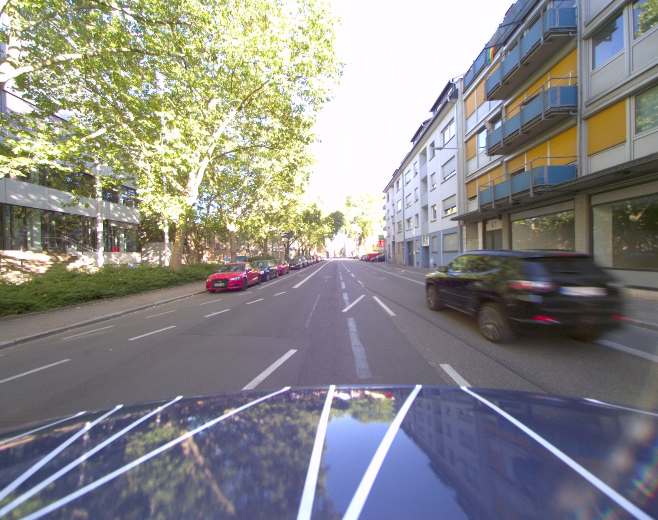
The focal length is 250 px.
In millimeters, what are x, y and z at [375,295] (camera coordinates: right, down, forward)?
(1926, 1451, 10415)

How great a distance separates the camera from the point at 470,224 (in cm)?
1663

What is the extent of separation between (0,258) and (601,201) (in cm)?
2620

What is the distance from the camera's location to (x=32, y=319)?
7.39 metres

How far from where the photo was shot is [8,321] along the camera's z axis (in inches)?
274

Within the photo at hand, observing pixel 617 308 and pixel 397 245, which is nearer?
pixel 617 308

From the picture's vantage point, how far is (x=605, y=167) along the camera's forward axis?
26.5ft

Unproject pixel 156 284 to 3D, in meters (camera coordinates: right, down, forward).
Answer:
(-8.29, 1.20, 12.43)

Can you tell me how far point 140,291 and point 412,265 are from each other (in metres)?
26.9

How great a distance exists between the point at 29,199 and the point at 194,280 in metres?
14.2

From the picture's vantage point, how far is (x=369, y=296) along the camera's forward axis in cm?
1029

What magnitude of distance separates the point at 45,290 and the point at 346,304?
9920mm

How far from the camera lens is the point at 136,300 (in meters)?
10.6

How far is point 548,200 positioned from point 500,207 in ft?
5.64

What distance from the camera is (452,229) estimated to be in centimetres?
1884

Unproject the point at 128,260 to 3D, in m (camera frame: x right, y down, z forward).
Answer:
(-20.57, 0.03, 26.59)

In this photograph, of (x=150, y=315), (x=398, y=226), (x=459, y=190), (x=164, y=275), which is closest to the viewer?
(x=150, y=315)

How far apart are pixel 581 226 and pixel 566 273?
825 centimetres

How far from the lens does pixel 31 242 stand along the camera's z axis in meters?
19.4

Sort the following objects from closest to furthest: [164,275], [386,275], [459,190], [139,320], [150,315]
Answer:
[139,320] < [150,315] < [164,275] < [459,190] < [386,275]

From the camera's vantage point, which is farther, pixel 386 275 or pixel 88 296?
pixel 386 275

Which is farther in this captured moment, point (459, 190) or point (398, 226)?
point (398, 226)

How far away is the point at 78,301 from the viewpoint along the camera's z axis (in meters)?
8.80
